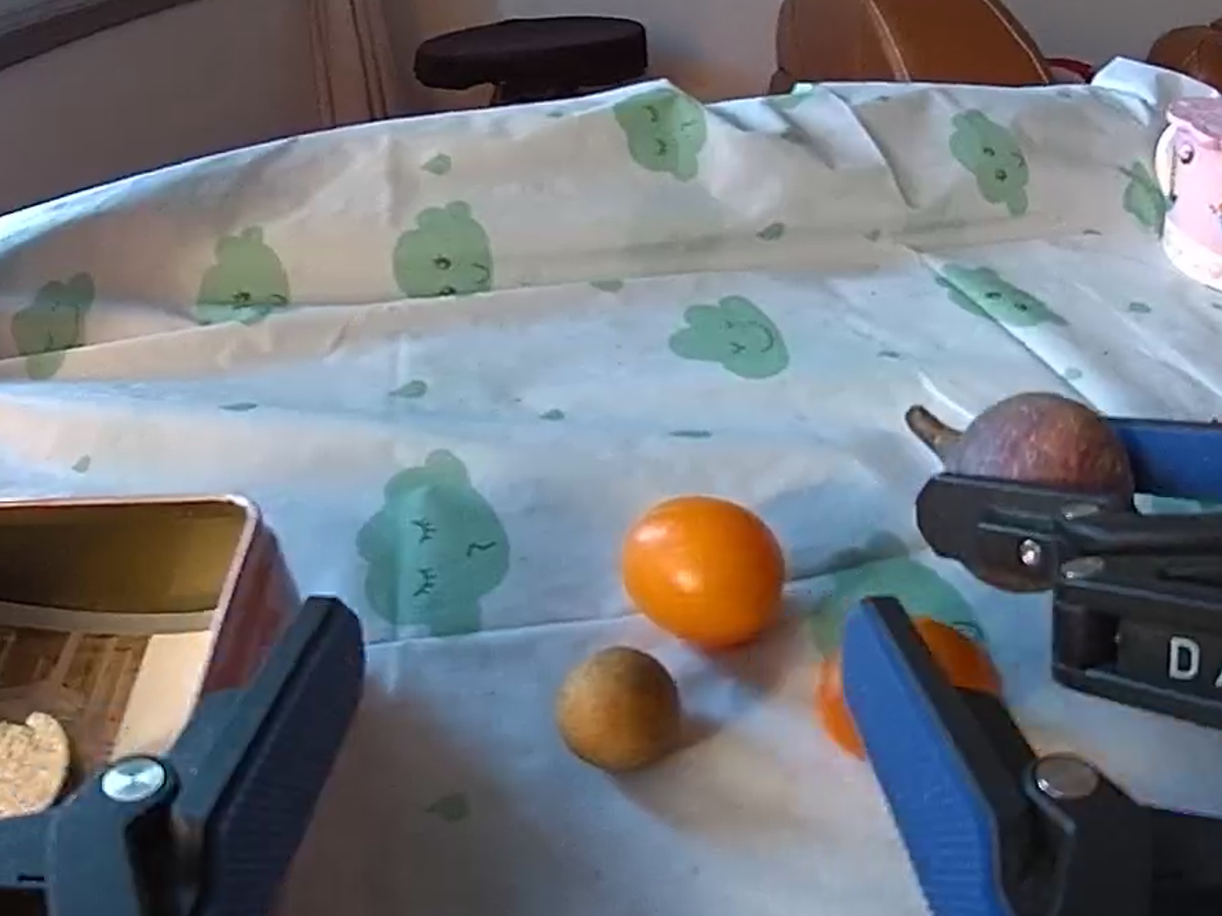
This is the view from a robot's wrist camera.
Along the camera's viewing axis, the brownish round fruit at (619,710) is 16.1 centimetres out.
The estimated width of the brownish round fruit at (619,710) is 2.6 centimetres.
